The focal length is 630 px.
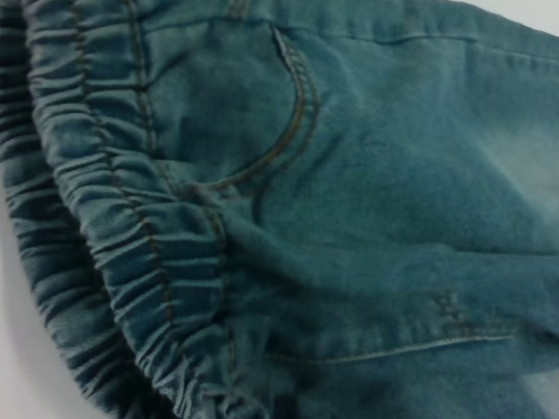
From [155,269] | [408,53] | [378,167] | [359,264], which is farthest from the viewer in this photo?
[408,53]

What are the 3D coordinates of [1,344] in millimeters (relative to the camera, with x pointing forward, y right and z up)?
(189, -84, -41)

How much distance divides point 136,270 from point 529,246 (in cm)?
21.9

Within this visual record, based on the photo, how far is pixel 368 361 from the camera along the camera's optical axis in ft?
0.84

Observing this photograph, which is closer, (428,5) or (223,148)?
(223,148)

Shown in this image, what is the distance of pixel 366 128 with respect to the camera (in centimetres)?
27.4

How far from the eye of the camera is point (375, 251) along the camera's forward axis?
0.798 feet

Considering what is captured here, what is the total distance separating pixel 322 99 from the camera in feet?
0.87

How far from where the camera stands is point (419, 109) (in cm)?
31.0

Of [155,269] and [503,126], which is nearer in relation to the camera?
[155,269]

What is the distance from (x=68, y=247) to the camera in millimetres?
200

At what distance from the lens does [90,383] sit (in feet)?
0.60

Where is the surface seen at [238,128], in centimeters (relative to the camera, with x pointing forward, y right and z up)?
(24.3, -1.6, 3.1)

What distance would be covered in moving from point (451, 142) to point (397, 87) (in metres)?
0.04

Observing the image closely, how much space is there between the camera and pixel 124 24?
0.22 meters

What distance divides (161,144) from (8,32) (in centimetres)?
6.0

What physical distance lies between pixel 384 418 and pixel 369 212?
87mm

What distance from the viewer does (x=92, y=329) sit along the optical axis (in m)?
0.19

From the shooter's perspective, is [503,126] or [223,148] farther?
[503,126]

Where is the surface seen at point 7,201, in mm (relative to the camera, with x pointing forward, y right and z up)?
(201, -87, 2)

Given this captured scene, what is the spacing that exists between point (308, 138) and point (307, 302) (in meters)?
0.07

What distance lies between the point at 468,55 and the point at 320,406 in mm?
243

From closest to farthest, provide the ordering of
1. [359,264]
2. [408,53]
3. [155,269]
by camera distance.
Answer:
1. [155,269]
2. [359,264]
3. [408,53]
